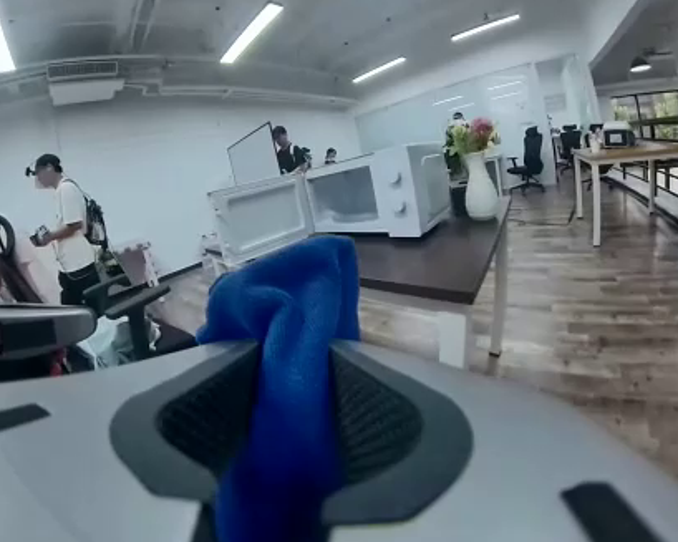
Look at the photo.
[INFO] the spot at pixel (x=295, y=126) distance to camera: 455 cm
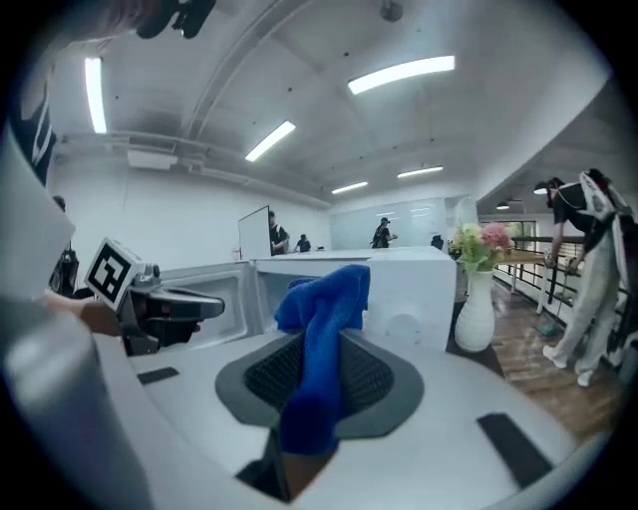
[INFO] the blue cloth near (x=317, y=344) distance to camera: 9 cm
